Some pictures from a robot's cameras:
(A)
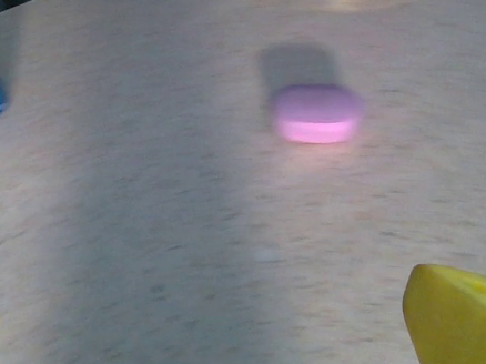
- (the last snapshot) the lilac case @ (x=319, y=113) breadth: 6 cm
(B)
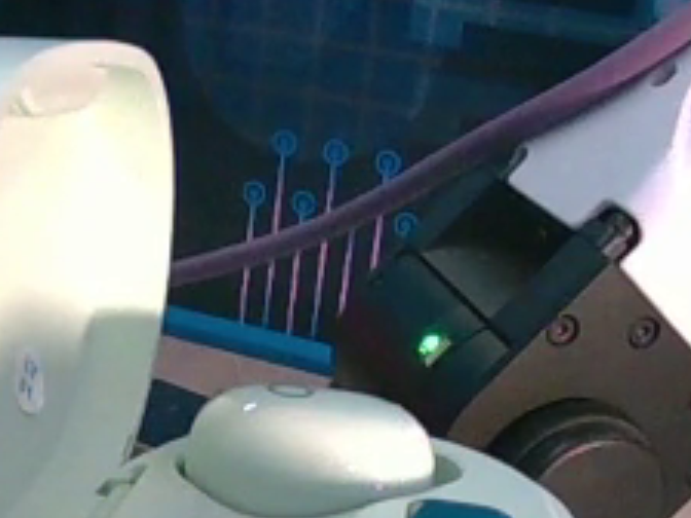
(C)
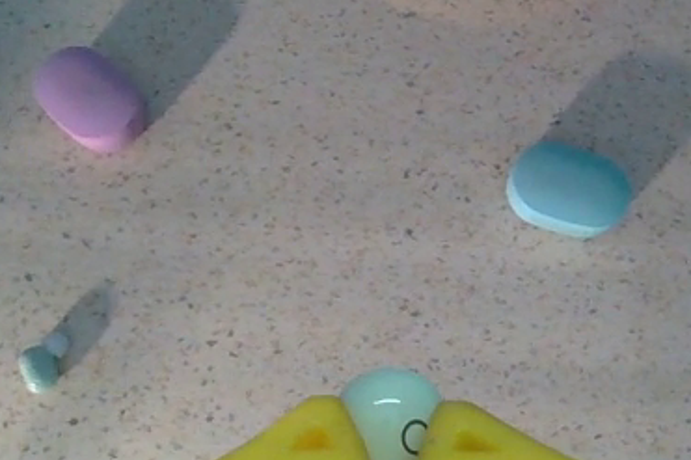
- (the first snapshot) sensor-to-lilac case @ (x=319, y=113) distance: 29 cm
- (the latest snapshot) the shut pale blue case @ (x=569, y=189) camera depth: 35 cm
